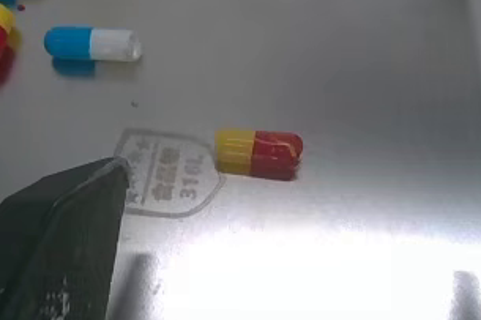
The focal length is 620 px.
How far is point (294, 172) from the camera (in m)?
0.134
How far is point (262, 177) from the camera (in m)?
0.133
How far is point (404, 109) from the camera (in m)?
0.145
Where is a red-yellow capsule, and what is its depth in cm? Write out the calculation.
Position in the image: (249, 153)
Endpoints: (217, 151), (300, 157)
Apparent size = √((300 - 217)² + (157 - 151)²) = 83 px
Physical size ≈ 1.8 cm
Depth = focal length · physical size / apparent size = 620 · 1.8 / 83 = 13.4 cm
